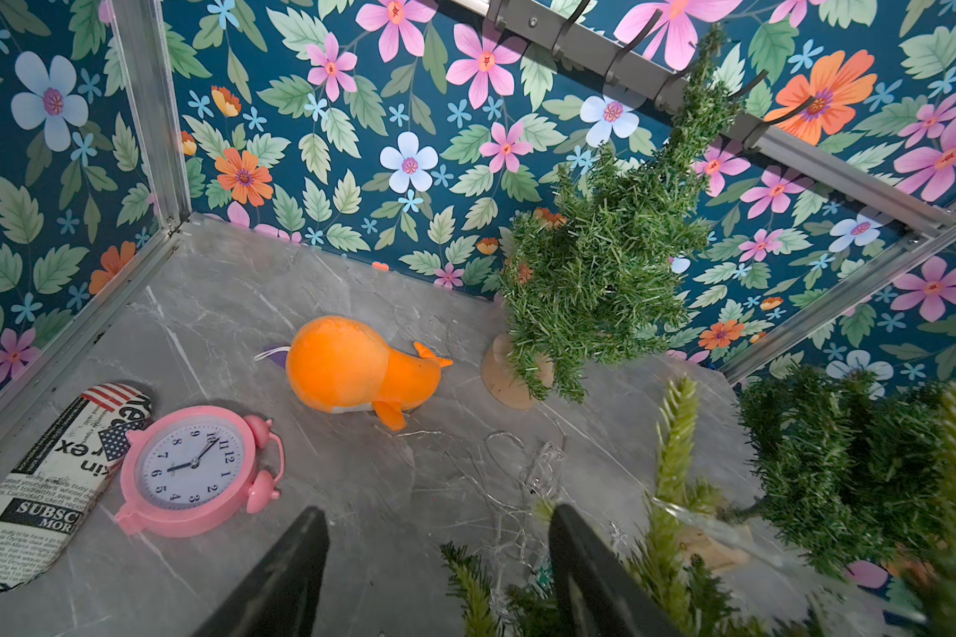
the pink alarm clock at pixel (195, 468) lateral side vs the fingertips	left
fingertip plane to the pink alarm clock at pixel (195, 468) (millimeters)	173
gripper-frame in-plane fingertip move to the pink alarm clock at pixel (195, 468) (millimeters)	left: 229 and down: 174
